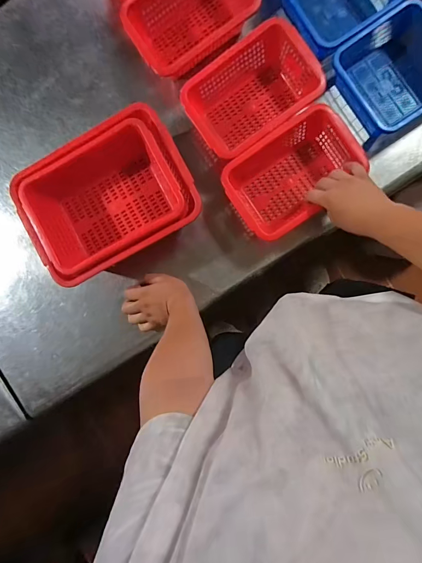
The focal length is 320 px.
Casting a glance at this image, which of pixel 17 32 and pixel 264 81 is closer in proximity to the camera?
pixel 264 81

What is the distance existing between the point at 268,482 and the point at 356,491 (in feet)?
0.16

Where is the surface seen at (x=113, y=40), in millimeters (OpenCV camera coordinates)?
(-204, -503, 668)

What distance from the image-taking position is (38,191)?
0.60 m

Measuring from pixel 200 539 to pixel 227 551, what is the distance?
0.071 feet

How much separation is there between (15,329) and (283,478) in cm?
67.6

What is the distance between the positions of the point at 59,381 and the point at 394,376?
66.6 centimetres

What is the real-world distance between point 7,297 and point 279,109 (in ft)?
2.25

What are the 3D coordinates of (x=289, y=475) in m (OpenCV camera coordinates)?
(0.049, 0.120, 0.199)

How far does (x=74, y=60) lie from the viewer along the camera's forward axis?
2.214 ft

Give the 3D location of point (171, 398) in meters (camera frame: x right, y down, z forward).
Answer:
(-0.048, 0.142, 0.392)

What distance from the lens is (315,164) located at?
61.8 centimetres

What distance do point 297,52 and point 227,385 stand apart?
1.880 ft

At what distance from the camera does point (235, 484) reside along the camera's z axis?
21.1 cm

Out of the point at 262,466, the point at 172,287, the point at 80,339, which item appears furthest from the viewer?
the point at 80,339

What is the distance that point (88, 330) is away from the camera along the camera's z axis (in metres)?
0.68

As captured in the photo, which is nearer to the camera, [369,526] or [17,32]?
[369,526]

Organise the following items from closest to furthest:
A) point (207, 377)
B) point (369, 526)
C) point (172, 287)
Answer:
point (369, 526)
point (207, 377)
point (172, 287)

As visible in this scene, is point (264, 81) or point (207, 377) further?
point (264, 81)

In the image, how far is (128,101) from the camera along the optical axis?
2.212 ft

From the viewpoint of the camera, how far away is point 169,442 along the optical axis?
11.63 inches

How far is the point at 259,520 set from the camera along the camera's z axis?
0.601ft

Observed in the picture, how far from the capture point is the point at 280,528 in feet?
0.57
